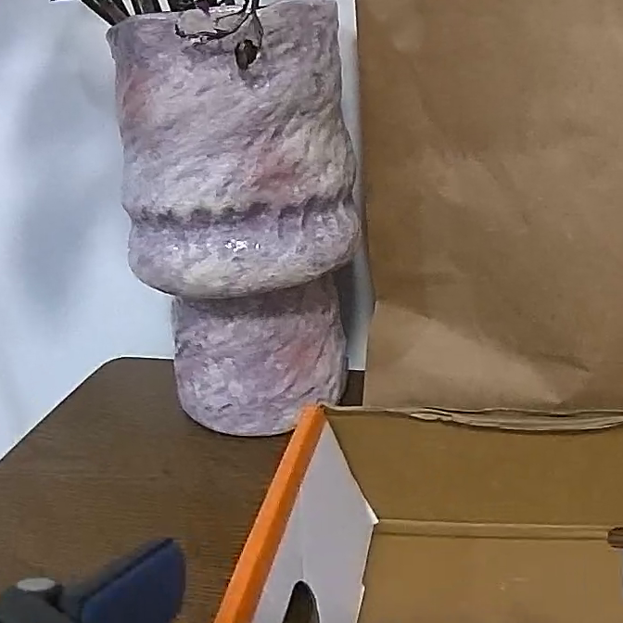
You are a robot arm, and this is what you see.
From the lens, the brown paper bag is about 33.1 centimeters away.
From the lens, the vase is about 31.3 centimeters away.
From the lens, the cardboard box at (x=449, y=549) is about 31.0 centimeters away.
The width across the vase works out to 12.4 centimeters.
